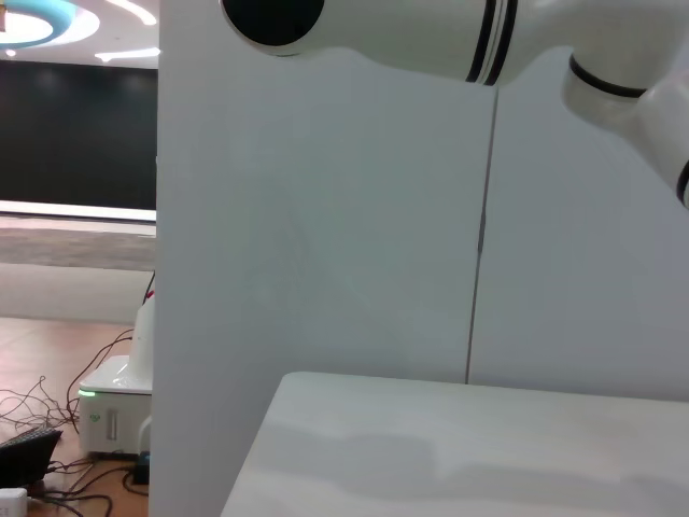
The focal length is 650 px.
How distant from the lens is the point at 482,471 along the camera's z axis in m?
0.560

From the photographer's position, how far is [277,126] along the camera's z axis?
718 mm

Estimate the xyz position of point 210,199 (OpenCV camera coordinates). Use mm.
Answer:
(-159, -68, 734)

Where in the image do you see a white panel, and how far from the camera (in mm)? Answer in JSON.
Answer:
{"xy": [322, 214], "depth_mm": 732}

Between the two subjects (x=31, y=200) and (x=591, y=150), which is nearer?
(x=591, y=150)

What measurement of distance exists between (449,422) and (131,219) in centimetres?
393.0

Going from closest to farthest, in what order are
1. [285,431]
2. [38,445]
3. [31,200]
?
[285,431] < [38,445] < [31,200]

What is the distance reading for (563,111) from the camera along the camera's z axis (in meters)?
0.712

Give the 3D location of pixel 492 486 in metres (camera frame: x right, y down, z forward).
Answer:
(0.115, 0.184, 0.535)

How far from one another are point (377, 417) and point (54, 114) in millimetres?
4129

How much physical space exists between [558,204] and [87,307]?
2742mm

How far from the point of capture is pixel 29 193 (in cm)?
421.7

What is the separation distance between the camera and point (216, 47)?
0.708 meters

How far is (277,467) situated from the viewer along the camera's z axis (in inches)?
20.60

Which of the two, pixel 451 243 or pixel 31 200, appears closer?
pixel 451 243

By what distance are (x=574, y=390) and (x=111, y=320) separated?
99.44 inches

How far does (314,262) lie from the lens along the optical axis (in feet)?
2.432

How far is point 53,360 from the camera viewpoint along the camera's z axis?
2505 mm
